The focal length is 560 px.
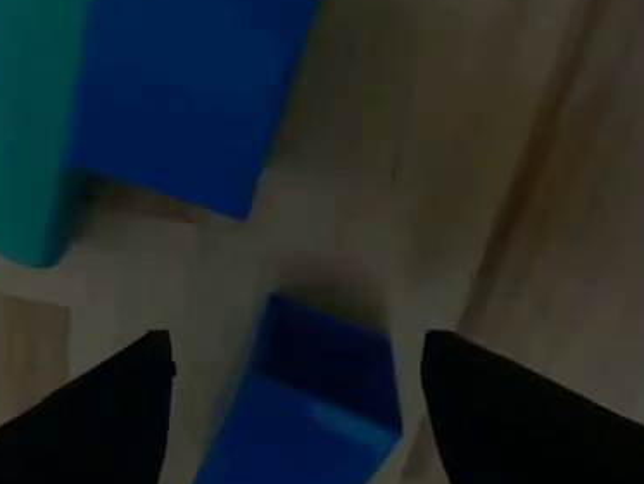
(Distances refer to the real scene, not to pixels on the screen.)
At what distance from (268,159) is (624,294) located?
0.080 m

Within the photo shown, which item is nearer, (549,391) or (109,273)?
(549,391)

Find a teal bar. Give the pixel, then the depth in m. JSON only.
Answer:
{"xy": [19, 120], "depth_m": 0.092}

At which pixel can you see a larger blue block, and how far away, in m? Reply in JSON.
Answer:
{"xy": [192, 75], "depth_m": 0.076}

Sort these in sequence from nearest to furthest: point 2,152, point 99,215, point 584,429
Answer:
1. point 584,429
2. point 2,152
3. point 99,215

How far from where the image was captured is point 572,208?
0.116 meters

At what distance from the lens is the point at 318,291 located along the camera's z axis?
12.4cm

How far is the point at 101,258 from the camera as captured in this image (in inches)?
4.78

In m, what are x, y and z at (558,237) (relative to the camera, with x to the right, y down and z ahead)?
(0.047, -0.001, 0.119)

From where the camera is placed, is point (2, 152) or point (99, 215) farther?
point (99, 215)

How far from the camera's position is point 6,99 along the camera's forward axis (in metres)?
0.090

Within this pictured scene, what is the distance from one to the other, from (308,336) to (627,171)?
6.9 cm

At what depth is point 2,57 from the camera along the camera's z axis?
0.088m

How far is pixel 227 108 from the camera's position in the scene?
0.077m

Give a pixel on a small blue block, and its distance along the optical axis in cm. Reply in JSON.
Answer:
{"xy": [294, 431], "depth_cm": 10.1}

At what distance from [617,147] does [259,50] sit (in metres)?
0.073

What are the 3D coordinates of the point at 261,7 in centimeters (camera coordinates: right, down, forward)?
(-0.8, -3.0, 7.3)

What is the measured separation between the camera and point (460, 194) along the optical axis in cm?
11.5

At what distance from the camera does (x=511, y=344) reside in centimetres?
13.0

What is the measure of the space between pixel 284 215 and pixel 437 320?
4.2 cm
